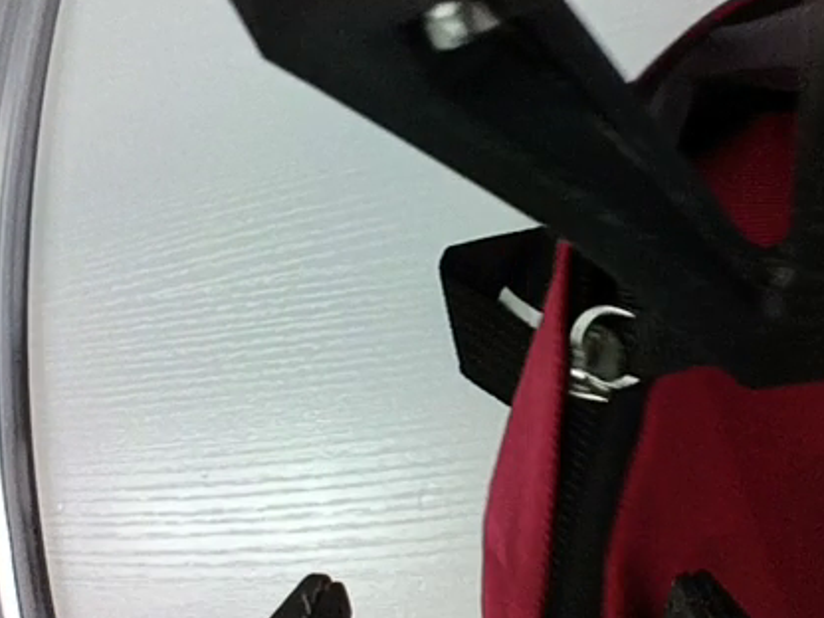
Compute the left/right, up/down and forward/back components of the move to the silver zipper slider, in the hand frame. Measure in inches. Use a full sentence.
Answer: The move that takes the tool tip to the silver zipper slider, in its own frame, is 0.4 inches right, 1.3 inches up and 0.9 inches forward.
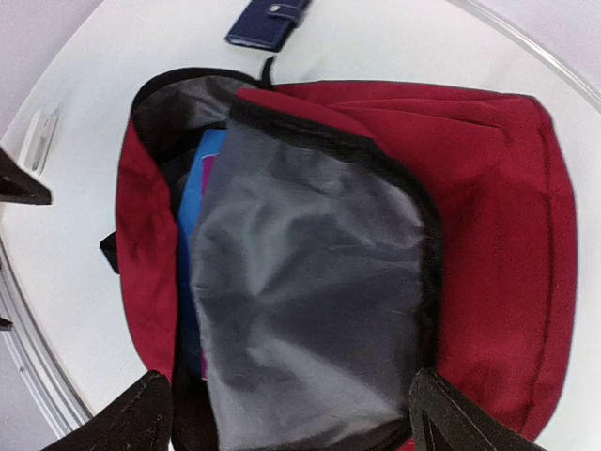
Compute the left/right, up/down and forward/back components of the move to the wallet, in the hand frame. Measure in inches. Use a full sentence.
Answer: The move that takes the tool tip to the wallet, in its own frame, is 1.3 inches left, 6.0 inches up and 13.3 inches forward.
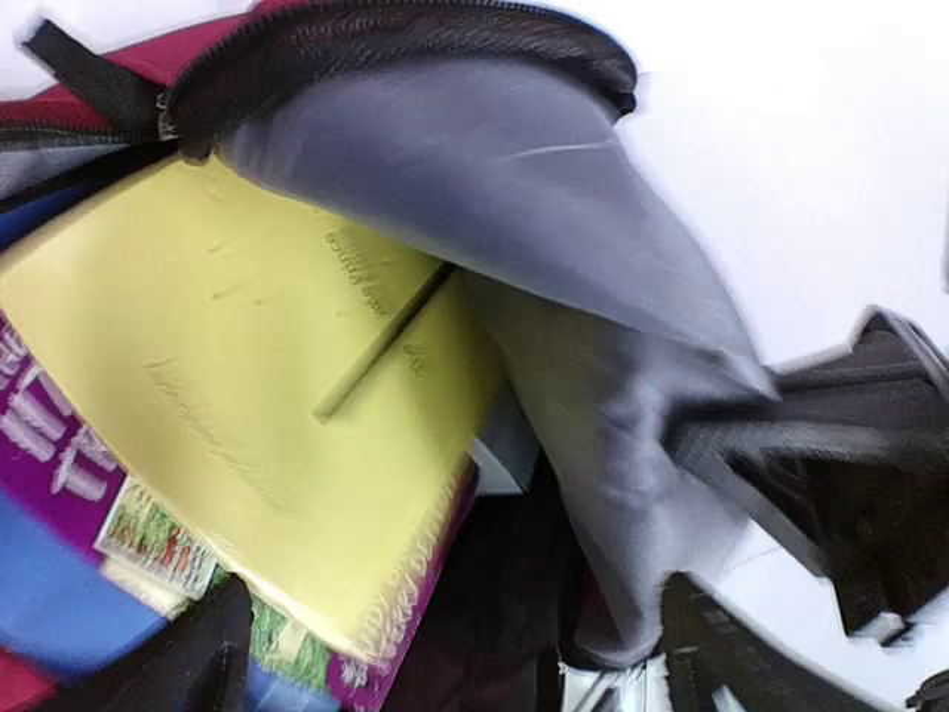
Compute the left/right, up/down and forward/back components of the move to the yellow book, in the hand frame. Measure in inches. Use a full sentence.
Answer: The move that takes the tool tip to the yellow book, in its own frame, is 3.0 inches left, 1.7 inches up and 2.2 inches forward.
